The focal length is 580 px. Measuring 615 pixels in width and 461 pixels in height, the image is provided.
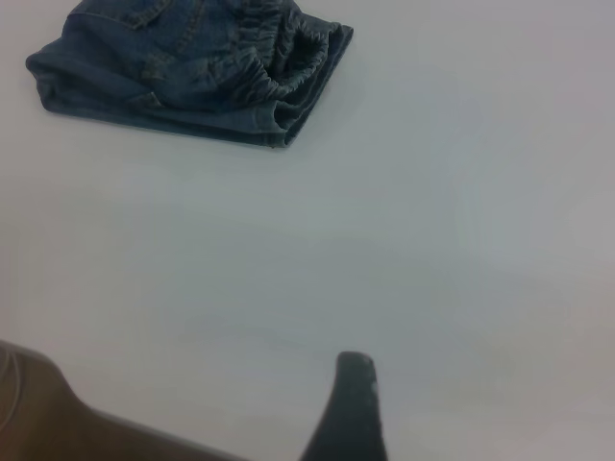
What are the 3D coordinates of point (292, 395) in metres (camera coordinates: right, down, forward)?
(-0.007, 0.111, 0.406)

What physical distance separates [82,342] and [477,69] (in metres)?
0.44

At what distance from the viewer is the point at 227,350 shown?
42.3 cm

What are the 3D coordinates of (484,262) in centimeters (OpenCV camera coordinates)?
(14.4, 2.1, 46.4)

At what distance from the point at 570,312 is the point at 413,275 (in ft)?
0.39

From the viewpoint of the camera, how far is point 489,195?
50.0 centimetres

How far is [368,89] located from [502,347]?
0.27 metres

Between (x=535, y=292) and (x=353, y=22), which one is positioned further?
(x=353, y=22)

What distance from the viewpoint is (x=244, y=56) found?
458mm

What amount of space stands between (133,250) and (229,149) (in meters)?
0.13

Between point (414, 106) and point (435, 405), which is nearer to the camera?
point (435, 405)

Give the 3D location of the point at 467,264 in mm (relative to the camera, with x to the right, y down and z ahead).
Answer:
(130, 23, 463)

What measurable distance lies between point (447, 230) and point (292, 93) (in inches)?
6.67

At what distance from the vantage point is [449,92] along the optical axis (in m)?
0.57

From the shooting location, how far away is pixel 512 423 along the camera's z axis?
397 millimetres

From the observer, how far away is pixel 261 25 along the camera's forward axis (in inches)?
19.58

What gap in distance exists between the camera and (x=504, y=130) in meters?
0.54

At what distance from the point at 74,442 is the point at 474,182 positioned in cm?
37.0

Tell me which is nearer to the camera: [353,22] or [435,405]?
[435,405]

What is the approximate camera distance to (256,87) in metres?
0.46

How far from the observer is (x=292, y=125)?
1.627 feet
